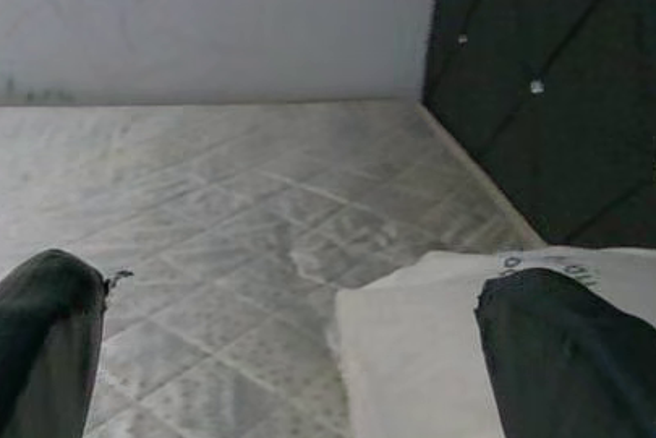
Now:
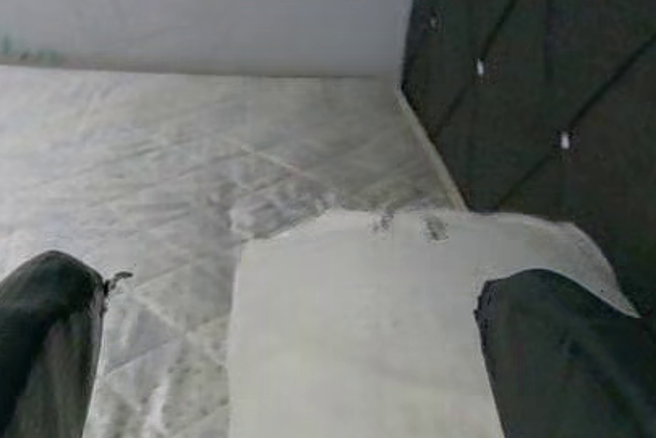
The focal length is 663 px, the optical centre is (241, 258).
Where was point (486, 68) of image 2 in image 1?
[547, 88]
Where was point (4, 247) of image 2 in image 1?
hidden
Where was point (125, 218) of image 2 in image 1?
[186, 269]
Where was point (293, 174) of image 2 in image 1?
[345, 206]
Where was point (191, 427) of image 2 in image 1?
out of view
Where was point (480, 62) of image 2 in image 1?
[537, 81]
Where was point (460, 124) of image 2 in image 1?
[516, 145]
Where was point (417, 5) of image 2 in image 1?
[439, 23]
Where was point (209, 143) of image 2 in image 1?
[249, 179]
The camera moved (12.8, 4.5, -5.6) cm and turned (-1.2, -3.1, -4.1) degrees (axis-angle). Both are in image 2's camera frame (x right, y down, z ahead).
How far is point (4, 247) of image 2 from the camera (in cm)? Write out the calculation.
Match in image 1: hidden, so can't triangulate
Depth ≈ 79.3 cm
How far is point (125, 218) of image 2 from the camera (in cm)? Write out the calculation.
Match in image 1: (186, 269)
Lens distortion: small
Without the rotation = (186, 269) rotated by (1.2, 3.1, 4.1) degrees = (222, 252)
Parallax in x = 222 - 125 = 97 px
Pixels from centre = 222 - 241 = -19 px
Depth = (focal length · move right - pixels from centre · move ahead) / parallax = (663 · 12.8 - (-19) · (-5.6)) / 97 = (8486.4 - 106.4) / 97 = 8380 / 97 = 86.4 cm
